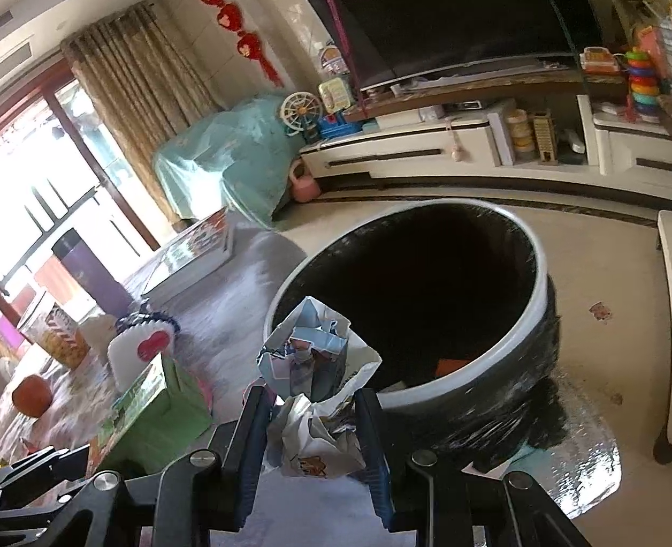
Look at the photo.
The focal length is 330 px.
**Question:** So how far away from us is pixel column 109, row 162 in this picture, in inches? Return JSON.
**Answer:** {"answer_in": 72.0}

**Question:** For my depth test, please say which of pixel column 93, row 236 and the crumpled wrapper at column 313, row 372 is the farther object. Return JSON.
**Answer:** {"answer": "pixel column 93, row 236"}

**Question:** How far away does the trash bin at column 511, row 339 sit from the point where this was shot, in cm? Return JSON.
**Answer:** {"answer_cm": 12.6}

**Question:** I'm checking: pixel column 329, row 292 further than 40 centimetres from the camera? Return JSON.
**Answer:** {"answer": false}

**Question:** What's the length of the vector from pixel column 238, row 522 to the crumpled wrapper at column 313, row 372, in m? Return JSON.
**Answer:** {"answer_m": 0.072}

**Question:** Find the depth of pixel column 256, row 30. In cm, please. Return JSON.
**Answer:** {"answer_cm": 150.6}

